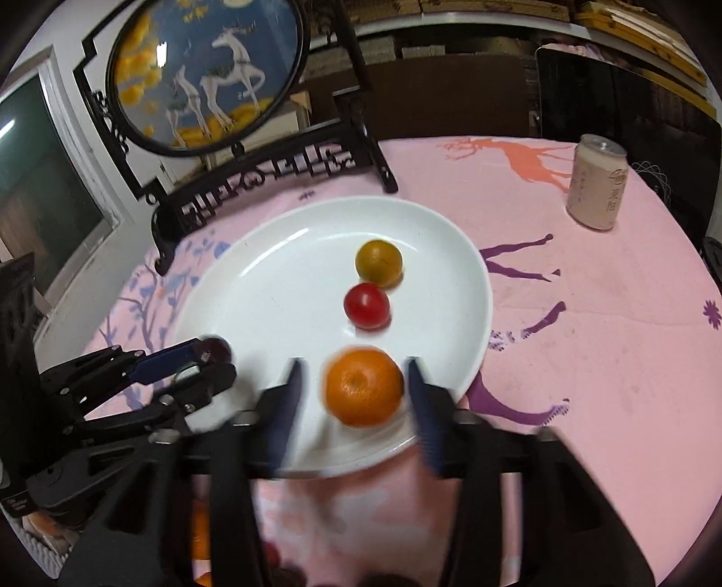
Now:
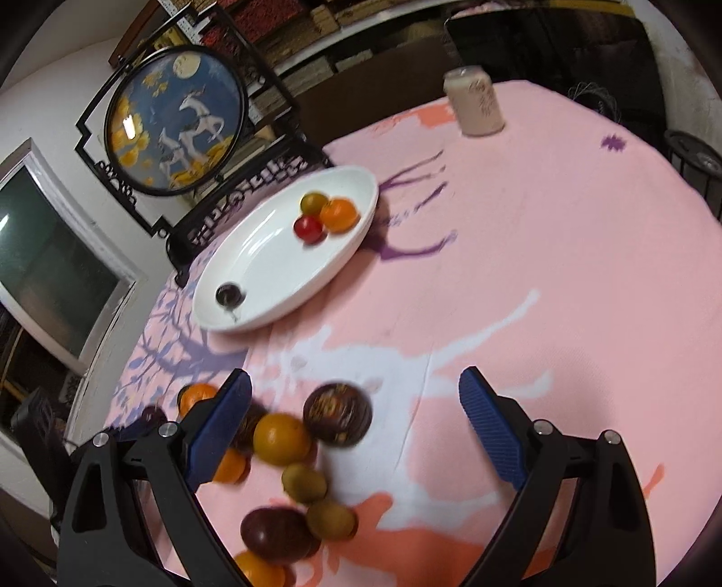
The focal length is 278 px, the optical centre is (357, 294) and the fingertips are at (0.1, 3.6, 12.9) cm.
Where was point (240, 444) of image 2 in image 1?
out of view
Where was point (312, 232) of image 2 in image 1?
[372, 316]
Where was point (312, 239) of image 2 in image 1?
[370, 324]
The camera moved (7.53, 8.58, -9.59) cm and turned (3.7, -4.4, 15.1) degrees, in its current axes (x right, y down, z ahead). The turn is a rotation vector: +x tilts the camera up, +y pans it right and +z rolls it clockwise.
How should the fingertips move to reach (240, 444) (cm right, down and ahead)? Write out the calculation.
Match in image 1: out of view, so can't triangulate
Depth by eye ≈ 15.1 cm
Right of the camera ≈ -7.6 cm
Down from the camera ≈ 9.7 cm
From the fingertips = (right, down, depth) − fingertips = (-7.6, 9.7, 15.1) − (0.1, 3.6, 12.9) = (-7.7, 6.1, 2.2) cm
Is that point where the fingertips would close? no
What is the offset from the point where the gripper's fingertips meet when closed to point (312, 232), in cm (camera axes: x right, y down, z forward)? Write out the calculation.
Match in image 1: (372, 316)
Lens distortion: small
Corrected for the turn = (372, 316) rotated by (-3.7, 4.4, -15.1) degrees = (401, 327)
Shift in y = 327 − 232 = 95 px
Pixels from centre = 327 − 294 = 33 px
Depth = (focal length × move down − pixels from centre × move ahead) / shift = (278 × 8.58 − 33 × (-9.59)) / 95 = (2385.24 − (-316.47)) / 95 = 2701.71 / 95 = 28.4 cm
Right of the camera ≈ -4.7 cm
Down from the camera ≈ -6.6 cm
From the fingertips = (right, down, depth) − fingertips = (-4.7, -6.6, 28.4) − (0.1, 3.6, 12.9) = (-4.8, -10.2, 15.5) cm
Is that point where the fingertips would close? no
